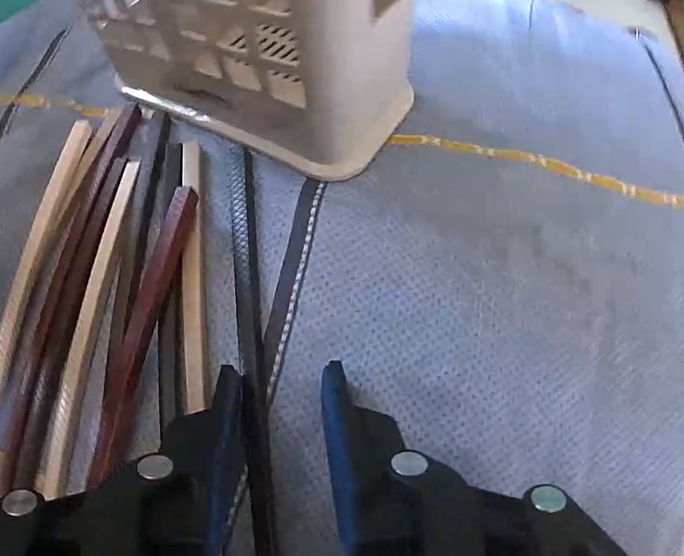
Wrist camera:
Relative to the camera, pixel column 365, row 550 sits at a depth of 2.6 in.
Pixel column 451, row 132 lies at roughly 6.6 in from the camera.
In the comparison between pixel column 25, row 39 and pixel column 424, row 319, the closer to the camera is pixel column 424, row 319.
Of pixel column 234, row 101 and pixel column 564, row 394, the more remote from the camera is pixel column 234, row 101.
